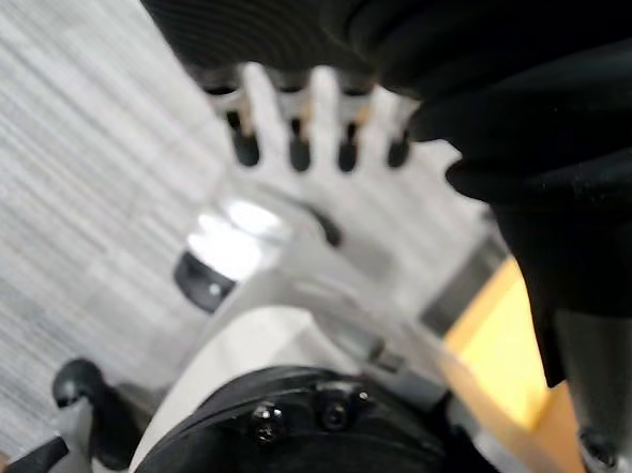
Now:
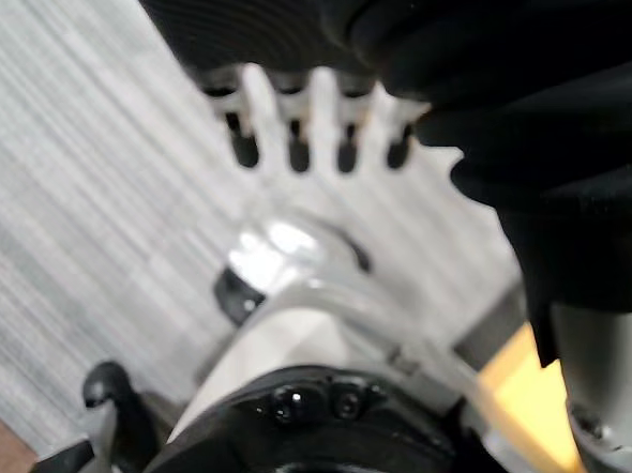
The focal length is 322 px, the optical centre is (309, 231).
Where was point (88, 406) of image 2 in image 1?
[61, 405]
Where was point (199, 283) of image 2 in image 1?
[162, 270]
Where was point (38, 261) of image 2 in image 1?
out of view
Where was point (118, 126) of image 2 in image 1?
[54, 109]
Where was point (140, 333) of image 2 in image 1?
[107, 327]
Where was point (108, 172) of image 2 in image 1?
[49, 161]
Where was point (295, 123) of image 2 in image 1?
on the gripper
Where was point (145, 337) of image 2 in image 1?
[112, 331]
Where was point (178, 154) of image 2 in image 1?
[125, 135]
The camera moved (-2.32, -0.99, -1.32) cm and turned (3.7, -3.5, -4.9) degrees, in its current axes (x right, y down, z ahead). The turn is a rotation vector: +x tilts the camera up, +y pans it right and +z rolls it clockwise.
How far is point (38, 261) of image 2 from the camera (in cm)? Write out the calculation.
In image 1: out of view, so can't triangulate
Estimated depth ~ 52.9 cm
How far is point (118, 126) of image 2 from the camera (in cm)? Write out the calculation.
In image 1: (54, 109)
Lens distortion: small
Corrected for the turn = (54, 109) rotated by (-3.7, 3.5, 4.9) degrees = (99, 118)
Shift in x = 99 - 118 = -19 px
Pixels from centre = 99 - 309 = -210 px
Depth = (focal length * move right - pixels from centre * move ahead) / shift = (322 * (-2.32) - (-210) * (-1.32)) / (-19) = (-747.04 - 277.2) / (-19) = -1024.24 / (-19) = 53.9 cm
